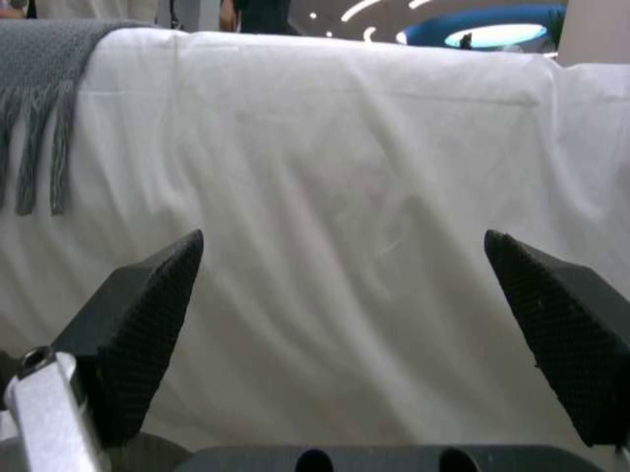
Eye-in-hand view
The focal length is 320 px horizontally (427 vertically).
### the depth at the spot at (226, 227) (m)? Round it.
Roughly 0.24 m.

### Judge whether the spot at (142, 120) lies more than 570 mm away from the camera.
No

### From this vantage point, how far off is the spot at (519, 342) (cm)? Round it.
19 cm.

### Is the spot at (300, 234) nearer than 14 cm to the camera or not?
No

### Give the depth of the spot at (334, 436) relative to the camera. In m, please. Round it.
It's roughly 0.23 m from the lens.

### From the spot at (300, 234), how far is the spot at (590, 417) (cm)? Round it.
Roughly 17 cm in a straight line.

